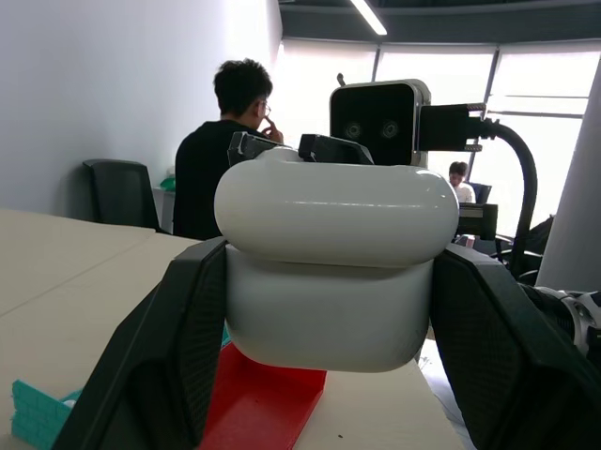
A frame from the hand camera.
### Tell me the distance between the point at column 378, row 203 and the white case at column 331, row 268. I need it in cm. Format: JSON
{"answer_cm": 1.9}

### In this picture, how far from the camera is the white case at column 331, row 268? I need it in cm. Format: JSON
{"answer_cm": 8.4}

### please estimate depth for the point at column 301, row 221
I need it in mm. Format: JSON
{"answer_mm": 76}

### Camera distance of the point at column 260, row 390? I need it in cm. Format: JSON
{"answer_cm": 29.5}

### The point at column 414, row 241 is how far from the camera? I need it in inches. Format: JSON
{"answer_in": 3.0}

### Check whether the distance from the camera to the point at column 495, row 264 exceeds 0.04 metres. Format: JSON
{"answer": true}

